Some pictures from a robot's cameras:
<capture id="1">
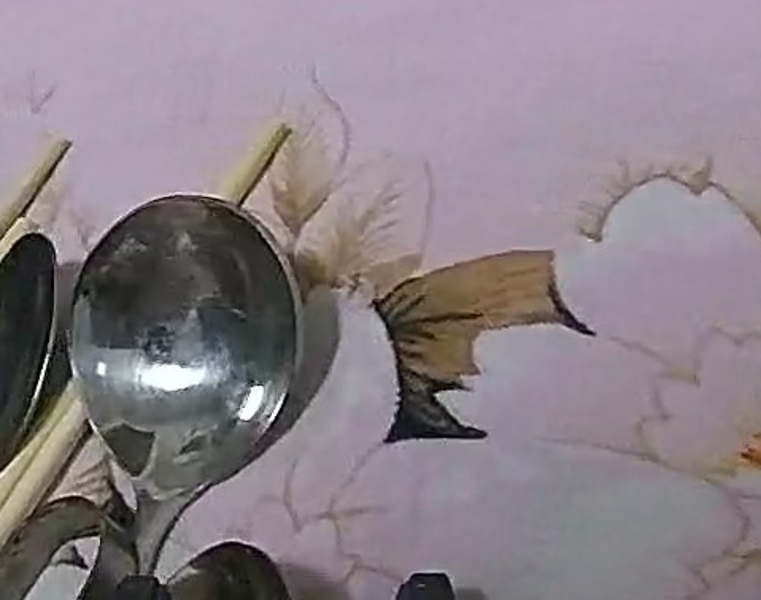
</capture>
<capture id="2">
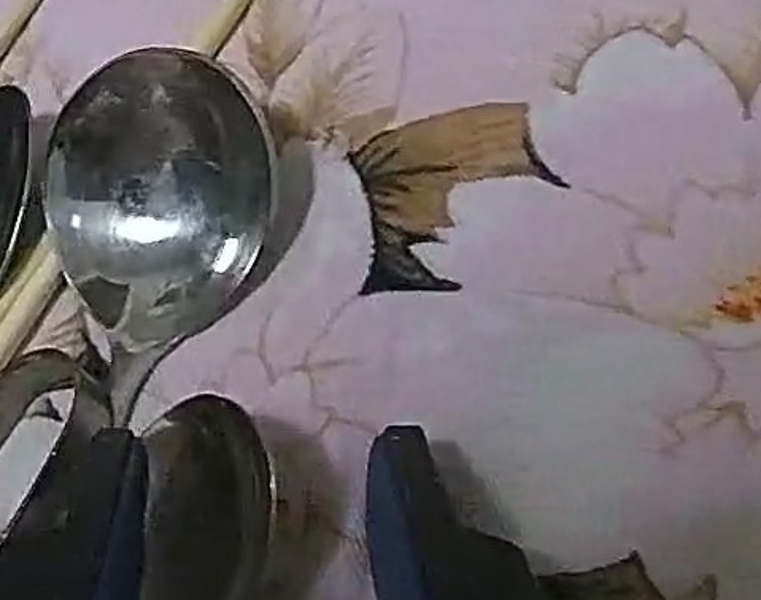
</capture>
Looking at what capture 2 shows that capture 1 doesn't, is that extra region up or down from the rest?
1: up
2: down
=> 2: down
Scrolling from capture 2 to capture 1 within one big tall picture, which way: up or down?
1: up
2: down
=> 1: up
